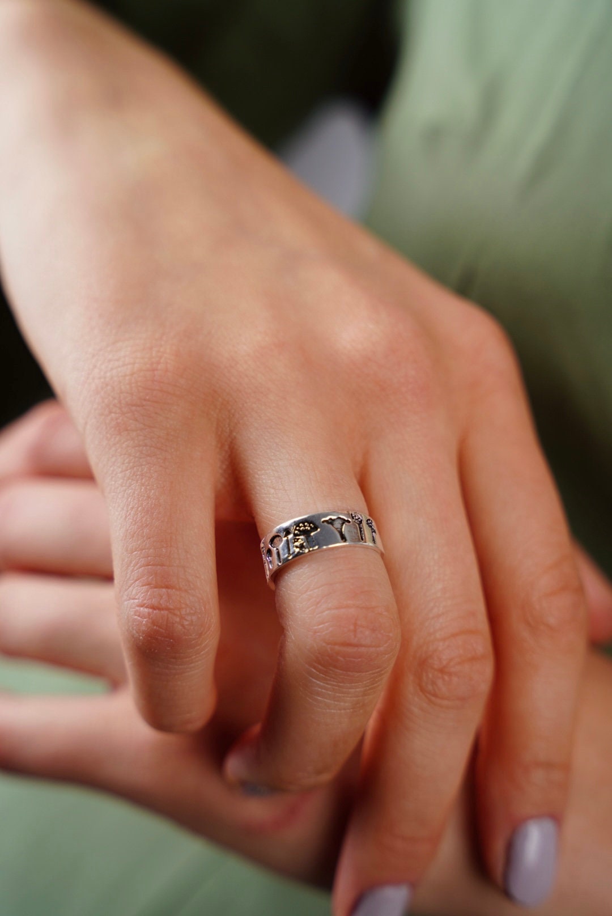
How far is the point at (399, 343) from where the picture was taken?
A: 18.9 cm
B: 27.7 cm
A: 18.9 cm
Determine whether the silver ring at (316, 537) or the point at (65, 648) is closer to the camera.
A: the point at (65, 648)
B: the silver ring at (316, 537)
B: the silver ring at (316, 537)
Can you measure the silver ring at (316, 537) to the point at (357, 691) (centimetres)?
2.5 cm.
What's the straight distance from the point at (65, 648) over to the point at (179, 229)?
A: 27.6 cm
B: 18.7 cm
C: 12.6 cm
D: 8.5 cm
D: 8.5 cm
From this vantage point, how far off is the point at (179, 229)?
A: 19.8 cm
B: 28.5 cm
A: 19.8 cm
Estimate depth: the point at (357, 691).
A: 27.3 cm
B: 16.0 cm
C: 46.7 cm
B: 16.0 cm
